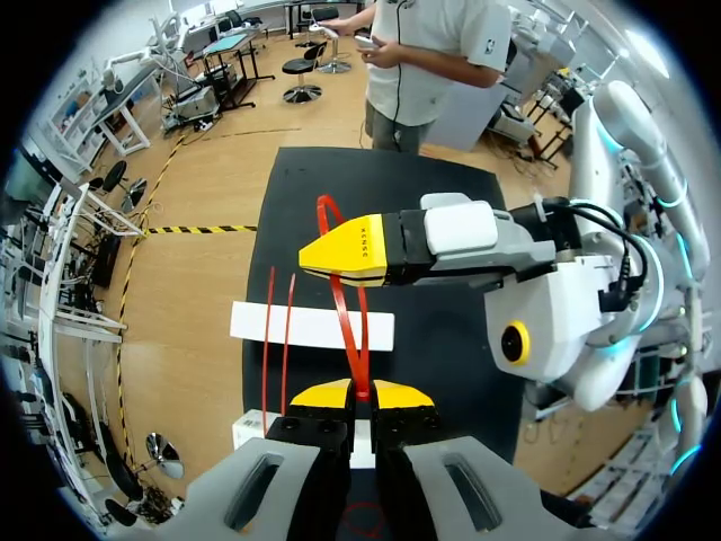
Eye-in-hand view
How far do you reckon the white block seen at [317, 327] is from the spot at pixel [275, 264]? 20.9 cm
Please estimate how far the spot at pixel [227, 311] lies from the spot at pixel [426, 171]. 121.5 cm
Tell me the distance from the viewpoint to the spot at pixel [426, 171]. 61.7 cm
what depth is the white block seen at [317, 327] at 37.5 cm
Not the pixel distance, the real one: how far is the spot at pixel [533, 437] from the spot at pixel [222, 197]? 287.1 cm
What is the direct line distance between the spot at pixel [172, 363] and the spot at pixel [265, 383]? 121.9 cm
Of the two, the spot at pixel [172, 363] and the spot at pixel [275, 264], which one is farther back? the spot at pixel [172, 363]
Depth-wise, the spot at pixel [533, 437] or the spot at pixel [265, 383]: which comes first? the spot at pixel [265, 383]
